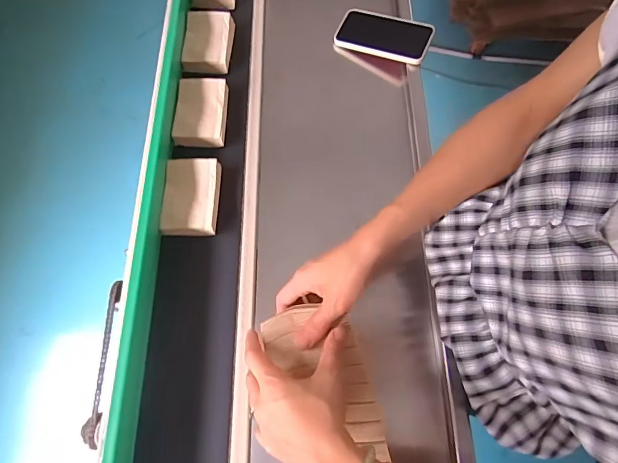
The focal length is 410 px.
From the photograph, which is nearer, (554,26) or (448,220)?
(448,220)

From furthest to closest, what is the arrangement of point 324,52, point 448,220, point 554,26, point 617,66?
1. point 554,26
2. point 324,52
3. point 448,220
4. point 617,66

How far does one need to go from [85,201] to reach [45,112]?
0.407 metres

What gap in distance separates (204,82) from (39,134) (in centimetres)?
152.5

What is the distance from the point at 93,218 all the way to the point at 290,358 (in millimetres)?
1803

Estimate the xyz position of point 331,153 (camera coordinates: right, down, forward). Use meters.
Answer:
(0.079, -0.272, 1.408)

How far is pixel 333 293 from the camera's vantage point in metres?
0.438

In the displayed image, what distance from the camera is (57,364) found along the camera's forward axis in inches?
65.65

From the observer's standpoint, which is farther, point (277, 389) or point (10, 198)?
point (10, 198)

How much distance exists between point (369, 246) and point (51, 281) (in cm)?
183.5

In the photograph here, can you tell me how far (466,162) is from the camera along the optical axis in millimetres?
412

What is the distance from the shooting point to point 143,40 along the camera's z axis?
1.989 meters

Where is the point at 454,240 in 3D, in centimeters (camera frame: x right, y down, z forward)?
(15.9, 1.0, 44.1)

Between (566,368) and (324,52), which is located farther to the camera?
(324,52)

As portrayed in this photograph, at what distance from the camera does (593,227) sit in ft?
0.798

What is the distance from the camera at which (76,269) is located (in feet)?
6.203

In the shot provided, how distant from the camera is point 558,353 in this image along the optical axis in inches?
10.41

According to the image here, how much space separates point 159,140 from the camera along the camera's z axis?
555mm

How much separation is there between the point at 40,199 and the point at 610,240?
206.7 cm

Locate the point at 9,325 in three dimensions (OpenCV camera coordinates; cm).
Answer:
(-114.3, 35.6, 162.2)

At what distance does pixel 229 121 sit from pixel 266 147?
0.682 metres

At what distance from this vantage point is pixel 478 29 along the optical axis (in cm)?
159.6

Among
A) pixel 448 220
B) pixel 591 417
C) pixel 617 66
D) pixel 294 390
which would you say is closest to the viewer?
pixel 617 66
